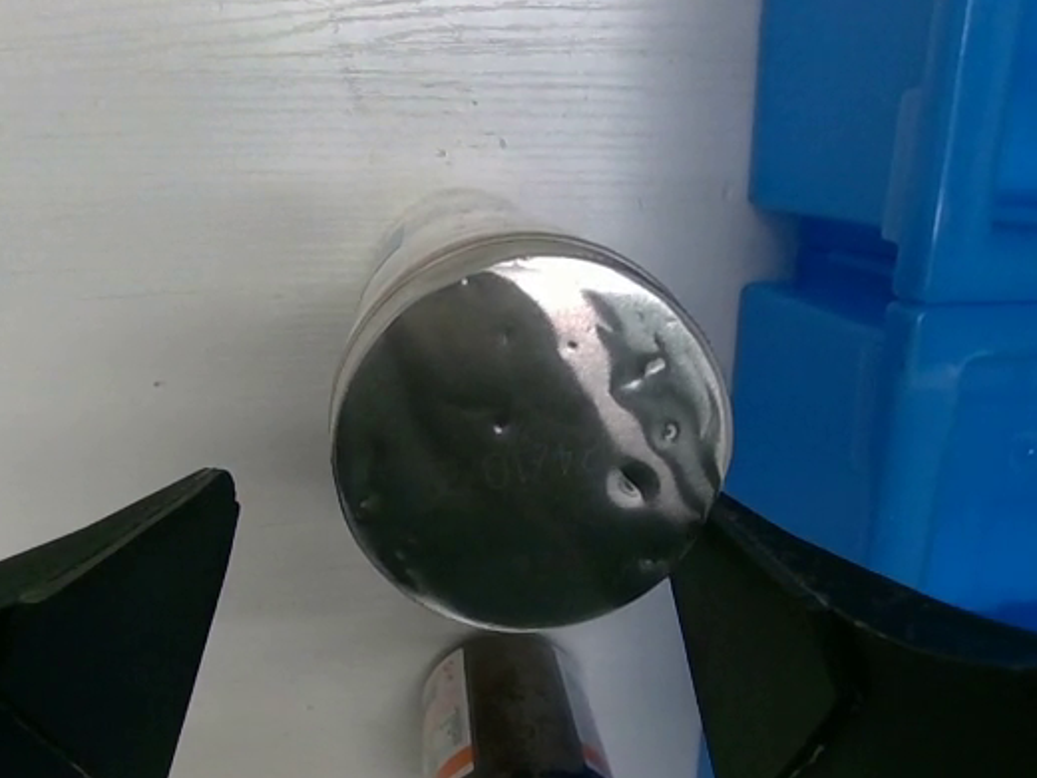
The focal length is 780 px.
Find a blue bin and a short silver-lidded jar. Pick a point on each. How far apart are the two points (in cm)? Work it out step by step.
Blue bin: at (940, 76), depth ≈ 13.3 cm
Short silver-lidded jar: at (534, 410), depth ≈ 10.8 cm
Offset across the image ≈ 9.2 cm
Depth offset = 13.3 − 10.8 = 2.5 cm
Straight-line distance = √(offset across the image² + depth offset²) = √(9.2² + 2.5²) = 9.5 cm
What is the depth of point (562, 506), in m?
0.112
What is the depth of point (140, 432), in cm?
25.7
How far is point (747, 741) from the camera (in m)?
0.103
